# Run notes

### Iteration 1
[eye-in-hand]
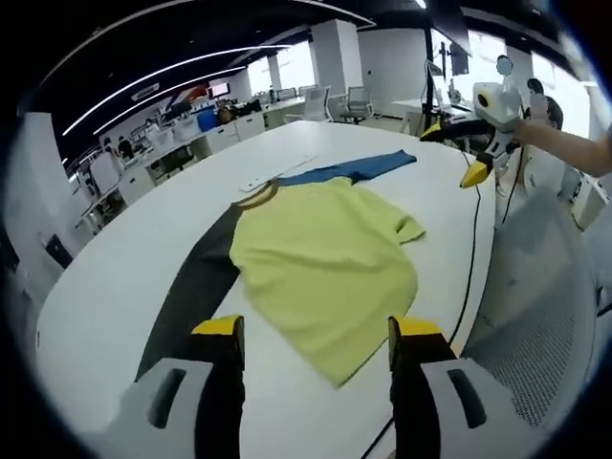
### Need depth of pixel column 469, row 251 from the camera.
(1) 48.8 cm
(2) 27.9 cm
2

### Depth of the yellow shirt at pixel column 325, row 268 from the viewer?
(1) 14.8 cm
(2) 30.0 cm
2

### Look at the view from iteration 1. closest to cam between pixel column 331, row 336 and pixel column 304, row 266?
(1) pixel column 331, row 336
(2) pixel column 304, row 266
1


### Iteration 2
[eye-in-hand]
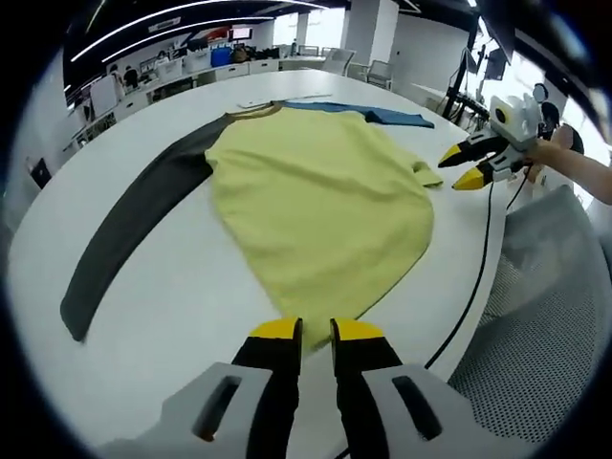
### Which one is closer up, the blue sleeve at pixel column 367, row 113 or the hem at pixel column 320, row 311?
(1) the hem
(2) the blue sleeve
1

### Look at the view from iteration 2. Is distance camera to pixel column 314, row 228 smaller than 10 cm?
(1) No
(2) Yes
1

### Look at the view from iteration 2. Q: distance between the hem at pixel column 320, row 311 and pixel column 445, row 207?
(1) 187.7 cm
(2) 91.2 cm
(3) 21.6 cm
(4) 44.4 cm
3

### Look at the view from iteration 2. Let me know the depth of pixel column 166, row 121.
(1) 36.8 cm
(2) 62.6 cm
1

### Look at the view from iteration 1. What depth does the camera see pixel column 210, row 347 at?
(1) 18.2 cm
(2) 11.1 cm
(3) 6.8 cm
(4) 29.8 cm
3

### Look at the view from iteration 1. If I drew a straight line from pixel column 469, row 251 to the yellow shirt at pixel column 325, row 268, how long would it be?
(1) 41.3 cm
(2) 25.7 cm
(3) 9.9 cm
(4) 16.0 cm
2

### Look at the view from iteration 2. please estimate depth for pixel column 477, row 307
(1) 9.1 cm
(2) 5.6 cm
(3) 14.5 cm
3

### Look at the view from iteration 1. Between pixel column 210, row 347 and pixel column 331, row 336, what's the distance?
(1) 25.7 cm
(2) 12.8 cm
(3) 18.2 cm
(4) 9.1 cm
3

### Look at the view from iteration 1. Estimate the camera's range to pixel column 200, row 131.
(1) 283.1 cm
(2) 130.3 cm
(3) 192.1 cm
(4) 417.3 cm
3

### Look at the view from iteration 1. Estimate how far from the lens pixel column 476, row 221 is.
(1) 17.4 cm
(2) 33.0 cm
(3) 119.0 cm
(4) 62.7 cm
2

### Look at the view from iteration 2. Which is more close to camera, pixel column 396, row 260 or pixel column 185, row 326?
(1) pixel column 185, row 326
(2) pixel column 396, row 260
1

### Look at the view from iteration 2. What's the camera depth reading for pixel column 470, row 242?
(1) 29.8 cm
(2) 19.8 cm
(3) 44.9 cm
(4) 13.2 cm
2

